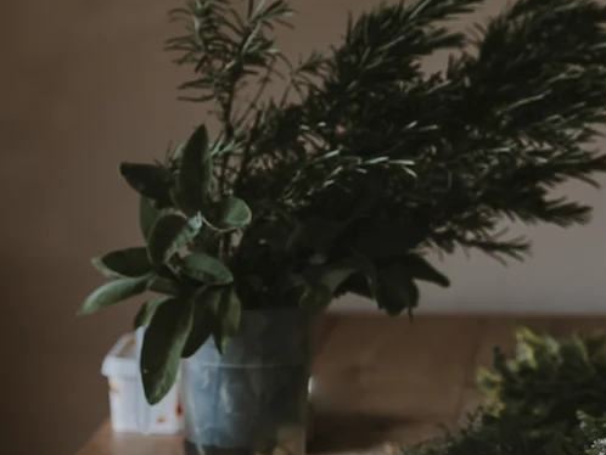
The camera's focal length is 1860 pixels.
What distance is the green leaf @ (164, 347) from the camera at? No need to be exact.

Depth: 1.3 m.

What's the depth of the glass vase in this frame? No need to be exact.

Roughly 1.4 m from the viewpoint.

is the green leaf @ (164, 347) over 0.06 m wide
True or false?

False.

